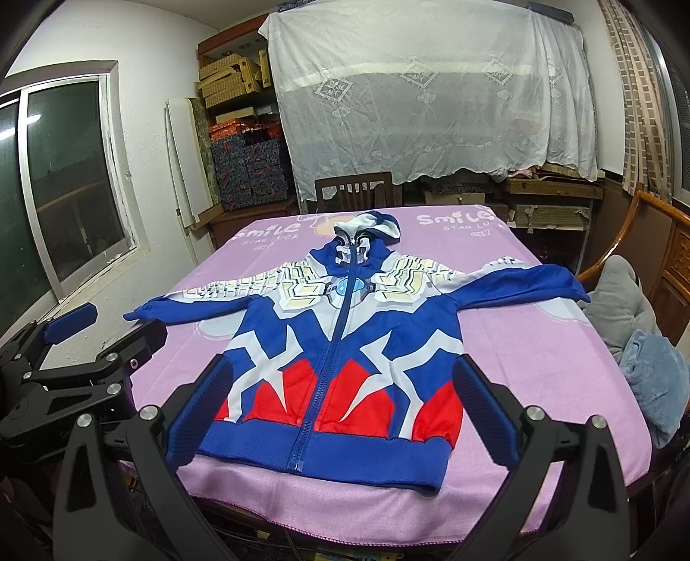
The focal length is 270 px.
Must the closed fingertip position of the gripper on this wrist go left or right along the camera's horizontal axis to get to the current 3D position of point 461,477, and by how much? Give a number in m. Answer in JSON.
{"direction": "right", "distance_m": 0.105}

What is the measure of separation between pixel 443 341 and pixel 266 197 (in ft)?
5.05

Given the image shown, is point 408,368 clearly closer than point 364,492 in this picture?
No

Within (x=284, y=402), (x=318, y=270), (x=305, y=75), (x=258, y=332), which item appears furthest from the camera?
(x=305, y=75)

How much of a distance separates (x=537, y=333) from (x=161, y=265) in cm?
160.5

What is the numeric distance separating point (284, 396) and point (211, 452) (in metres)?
0.10

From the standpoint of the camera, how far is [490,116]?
98.9 centimetres

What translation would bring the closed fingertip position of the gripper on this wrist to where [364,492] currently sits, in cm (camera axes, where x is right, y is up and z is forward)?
(1.8, -14.2, 4.4)

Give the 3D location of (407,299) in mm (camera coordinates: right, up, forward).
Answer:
(105, -26, 411)

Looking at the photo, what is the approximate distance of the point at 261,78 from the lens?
126.0 centimetres

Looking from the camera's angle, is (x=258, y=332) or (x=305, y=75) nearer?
(x=258, y=332)

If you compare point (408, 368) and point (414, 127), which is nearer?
point (408, 368)

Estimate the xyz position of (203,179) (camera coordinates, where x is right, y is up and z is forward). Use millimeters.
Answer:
(-899, 674, 1472)

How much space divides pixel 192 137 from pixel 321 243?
4.448 feet

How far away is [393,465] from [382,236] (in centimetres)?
50.9

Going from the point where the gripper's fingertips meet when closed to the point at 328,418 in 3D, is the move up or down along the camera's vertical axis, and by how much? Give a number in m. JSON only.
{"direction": "down", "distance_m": 0.099}

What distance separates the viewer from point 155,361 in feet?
1.16

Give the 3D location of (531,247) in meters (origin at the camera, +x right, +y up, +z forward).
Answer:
(1.129, 0.210, 1.269)

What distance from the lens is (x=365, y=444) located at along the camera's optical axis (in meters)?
0.21

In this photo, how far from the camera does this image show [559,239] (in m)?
1.20

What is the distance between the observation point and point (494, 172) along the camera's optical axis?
1.13 metres

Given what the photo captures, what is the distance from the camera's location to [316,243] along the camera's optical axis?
0.70m

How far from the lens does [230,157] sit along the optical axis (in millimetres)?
1491

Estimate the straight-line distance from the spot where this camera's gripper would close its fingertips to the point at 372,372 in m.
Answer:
0.18

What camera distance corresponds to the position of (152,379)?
315 millimetres

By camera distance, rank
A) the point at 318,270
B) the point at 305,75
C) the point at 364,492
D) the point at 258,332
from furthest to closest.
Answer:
the point at 305,75, the point at 318,270, the point at 258,332, the point at 364,492

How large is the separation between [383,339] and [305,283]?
0.667 ft
